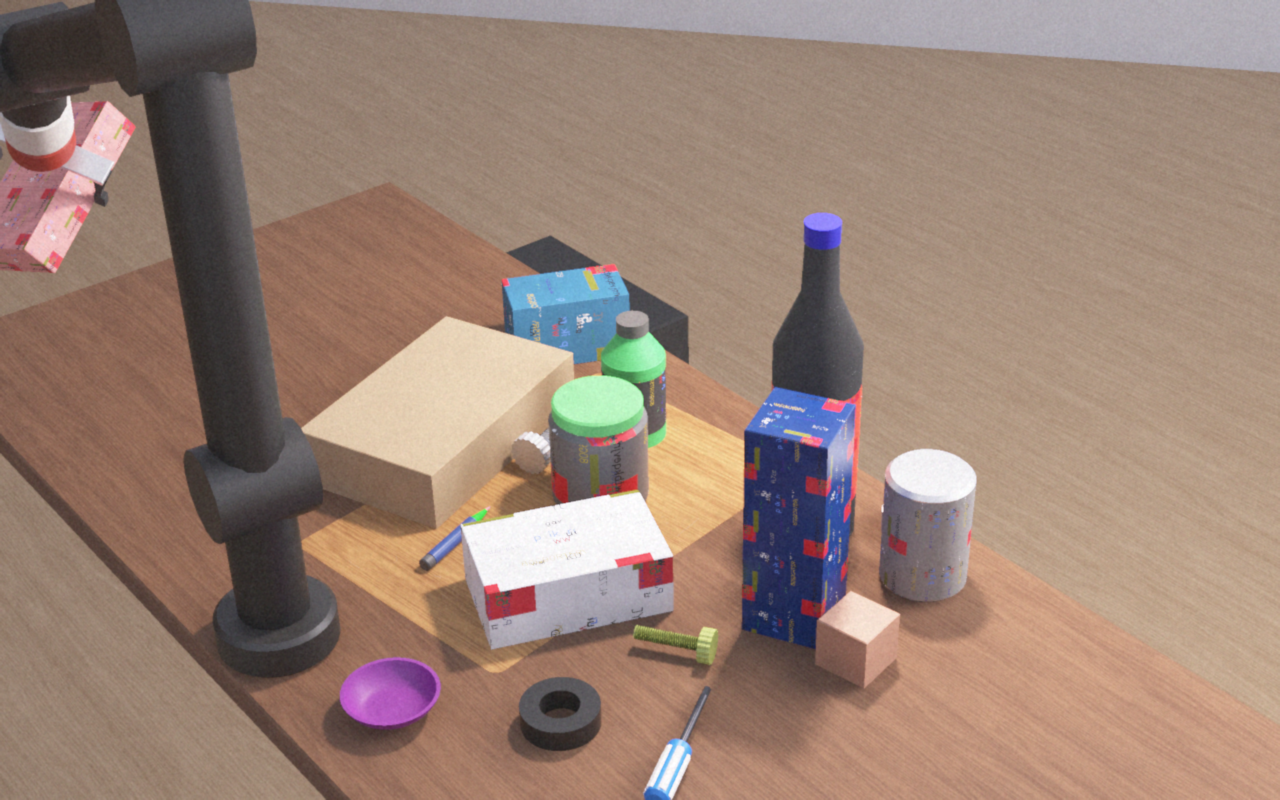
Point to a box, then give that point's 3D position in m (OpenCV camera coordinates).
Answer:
(796, 513), at (0.122, 0.088, 1.425)

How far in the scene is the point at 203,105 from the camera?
1.233 m

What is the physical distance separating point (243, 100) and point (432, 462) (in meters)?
3.379

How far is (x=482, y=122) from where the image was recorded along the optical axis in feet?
15.211

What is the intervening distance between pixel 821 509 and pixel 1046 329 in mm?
2424

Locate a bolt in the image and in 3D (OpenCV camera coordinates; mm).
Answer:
(680,640), at (33, 194, 1476)

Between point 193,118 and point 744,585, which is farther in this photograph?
point 744,585

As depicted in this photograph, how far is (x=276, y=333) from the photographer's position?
193.1 cm

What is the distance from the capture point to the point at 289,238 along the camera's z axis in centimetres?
211.2

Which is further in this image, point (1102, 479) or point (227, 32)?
point (1102, 479)

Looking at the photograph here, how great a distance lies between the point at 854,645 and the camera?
1.433 metres

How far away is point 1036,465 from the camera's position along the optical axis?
3325 millimetres

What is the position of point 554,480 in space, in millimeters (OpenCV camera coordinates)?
(-77, 72, 1642)

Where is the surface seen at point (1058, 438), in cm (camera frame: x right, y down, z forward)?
(77.5, 7.1, 339.6)

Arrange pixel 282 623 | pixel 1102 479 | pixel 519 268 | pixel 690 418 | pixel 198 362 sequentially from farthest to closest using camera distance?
pixel 1102 479 → pixel 519 268 → pixel 690 418 → pixel 282 623 → pixel 198 362

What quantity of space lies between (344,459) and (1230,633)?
1.782m

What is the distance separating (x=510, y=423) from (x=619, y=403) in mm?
140

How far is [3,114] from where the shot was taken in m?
1.562

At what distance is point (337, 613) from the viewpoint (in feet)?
4.925
